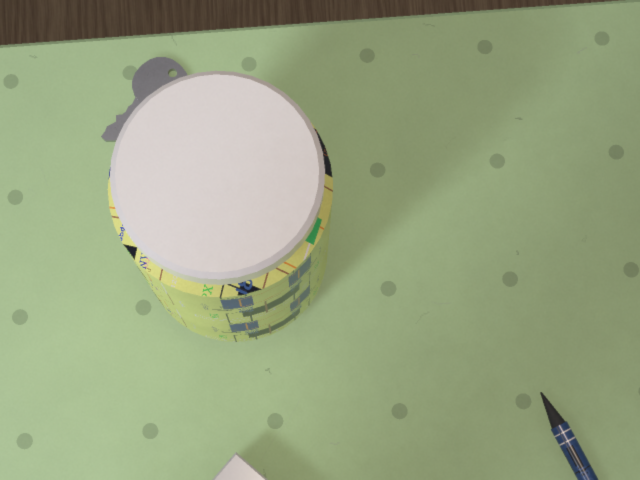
The jar at 224,203 is at a depth of 46.7 cm.
The jar at 224,203 and the point at 384,86 are 18.0 cm apart.
Measured from the camera, the point at 399,26 is 63.2 cm away.
The distance from the camera to the point at 294,304 is 55.7 cm.
From the look of it, the point at 102,284 is 60.7 cm from the camera.
Looking through the camera, the point at 195,323 is about 56.2 cm away.
Measured from the camera, the closer of the point at 451,402 and the point at 201,222 is the point at 201,222.
